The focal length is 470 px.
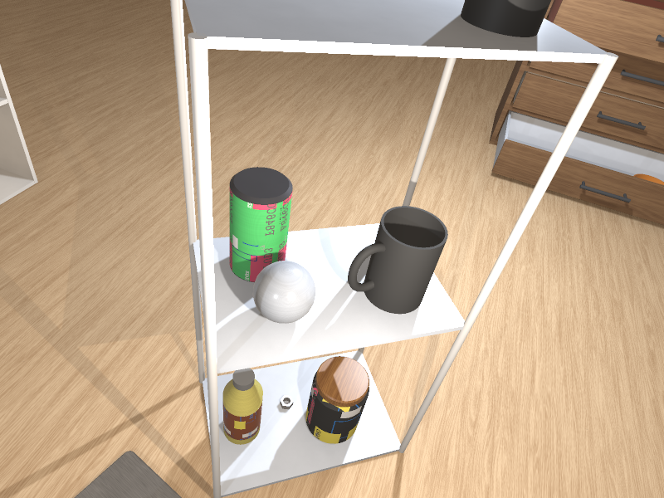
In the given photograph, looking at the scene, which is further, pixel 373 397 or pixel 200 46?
pixel 373 397

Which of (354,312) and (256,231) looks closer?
(256,231)

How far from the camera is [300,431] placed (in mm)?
750

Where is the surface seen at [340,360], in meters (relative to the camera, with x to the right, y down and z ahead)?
(0.013, 0.170, 0.712)

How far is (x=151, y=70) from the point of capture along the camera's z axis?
168.2cm

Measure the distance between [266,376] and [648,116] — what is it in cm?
137.7

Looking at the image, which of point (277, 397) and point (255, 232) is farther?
point (277, 397)

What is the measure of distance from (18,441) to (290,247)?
0.500 m

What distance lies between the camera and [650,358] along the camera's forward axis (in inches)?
38.93

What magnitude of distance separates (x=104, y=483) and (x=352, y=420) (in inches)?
13.99

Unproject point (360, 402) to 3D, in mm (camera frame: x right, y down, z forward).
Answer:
(42, 225, 682)

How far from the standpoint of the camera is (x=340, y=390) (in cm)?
67.4

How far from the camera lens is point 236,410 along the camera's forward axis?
25.73 inches

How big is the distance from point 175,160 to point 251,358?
94.7cm

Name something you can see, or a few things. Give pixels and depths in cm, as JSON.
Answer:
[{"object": "jar", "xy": [337, 399], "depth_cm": 66.2}, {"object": "mug", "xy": [398, 261], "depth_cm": 49.4}, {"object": "bottle", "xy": [242, 407], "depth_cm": 65.3}, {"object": "can", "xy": [258, 220], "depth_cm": 48.3}]

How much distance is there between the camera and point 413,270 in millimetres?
498

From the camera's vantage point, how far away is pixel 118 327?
0.853 meters

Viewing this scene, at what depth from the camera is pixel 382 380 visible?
0.851 m
